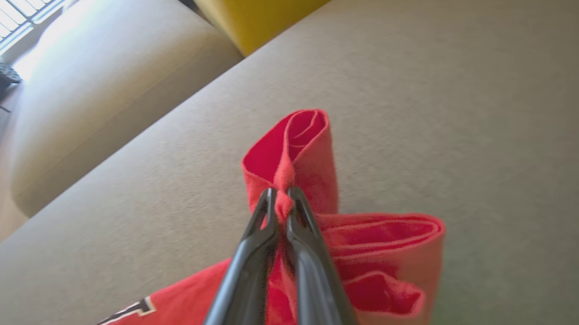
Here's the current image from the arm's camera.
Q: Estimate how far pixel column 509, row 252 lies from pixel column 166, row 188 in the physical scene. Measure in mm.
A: 273mm
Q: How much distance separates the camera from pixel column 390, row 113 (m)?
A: 0.210m
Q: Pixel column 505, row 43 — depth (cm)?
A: 20.9cm
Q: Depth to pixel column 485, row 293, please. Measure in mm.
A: 136mm
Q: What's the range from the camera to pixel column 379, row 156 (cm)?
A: 19.5cm
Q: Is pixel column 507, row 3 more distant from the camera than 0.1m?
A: Yep
